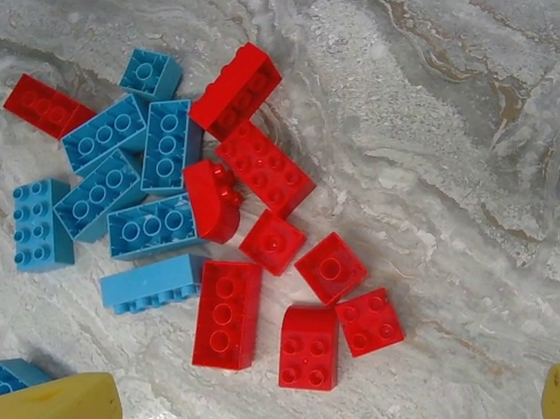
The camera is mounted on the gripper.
> Suppose the blue lego at pixel (158, 283) was accidentally set down in the blue studded plastic brick at pixel (44, 243)'s spot. To return it, should it go left or right in this view?
Right
> If the blue lego at pixel (158, 283) were packed so it is in the same image column as the red lego at pixel (245, 83), would that mean pushing it right?
Yes
> Moving from the blue studded plastic brick at pixel (44, 243) to the red lego at pixel (245, 83), does the horizontal pixel coordinate increase?
Yes
